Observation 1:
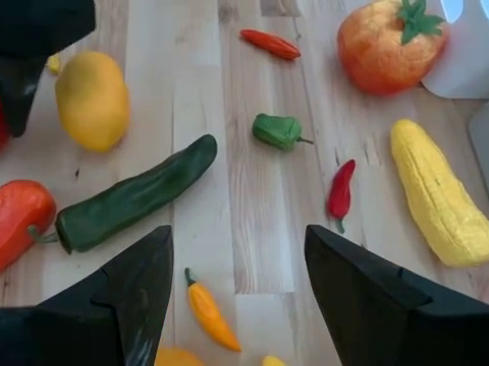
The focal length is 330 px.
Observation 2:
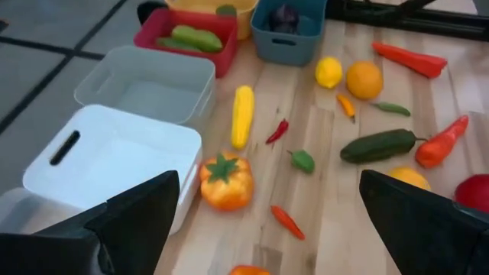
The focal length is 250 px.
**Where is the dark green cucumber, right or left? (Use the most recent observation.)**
right

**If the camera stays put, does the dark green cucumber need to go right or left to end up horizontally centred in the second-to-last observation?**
right

